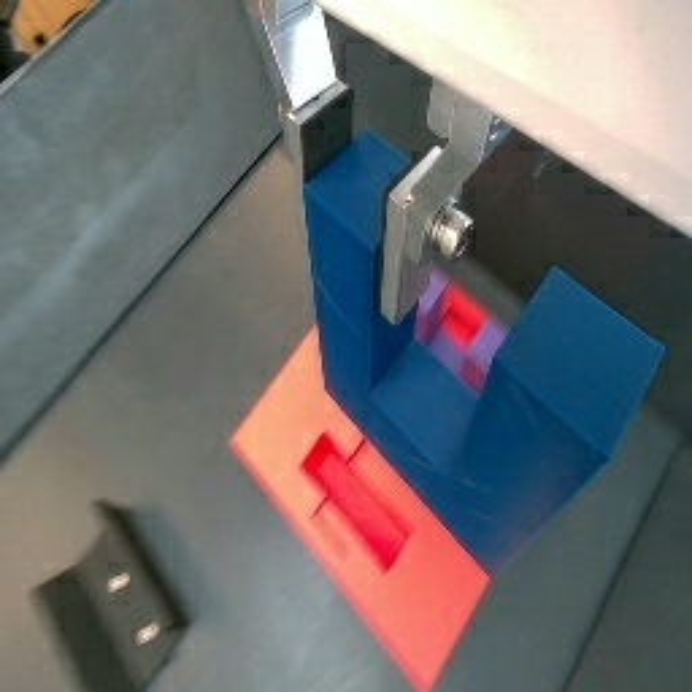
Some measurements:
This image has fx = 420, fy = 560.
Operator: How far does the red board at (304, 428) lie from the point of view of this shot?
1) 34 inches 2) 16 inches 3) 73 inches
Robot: 2) 16 inches
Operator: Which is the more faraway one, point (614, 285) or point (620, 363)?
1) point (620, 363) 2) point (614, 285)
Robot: 2) point (614, 285)
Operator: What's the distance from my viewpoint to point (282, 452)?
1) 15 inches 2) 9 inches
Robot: 1) 15 inches
